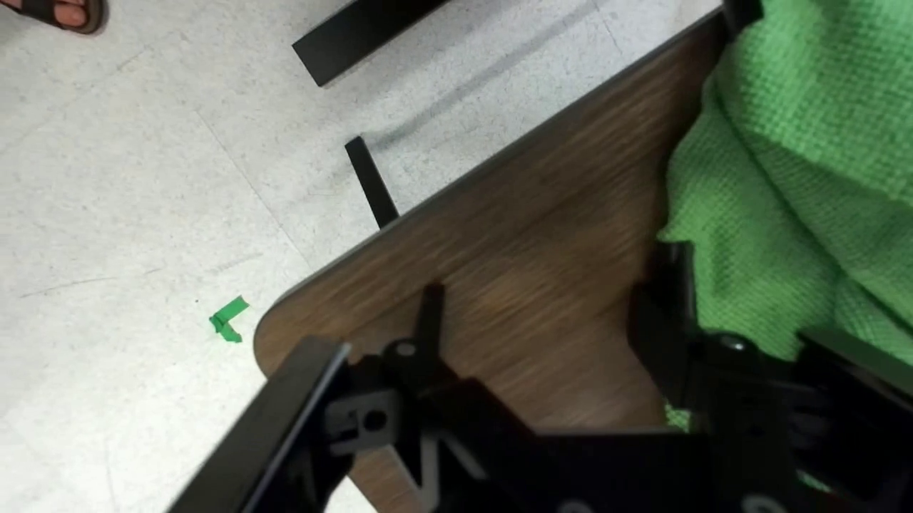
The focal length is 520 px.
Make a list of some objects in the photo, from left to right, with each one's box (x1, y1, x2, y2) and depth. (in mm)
- green tape: [209, 296, 249, 343], 893 mm
- green cloth: [660, 0, 913, 364], 138 mm

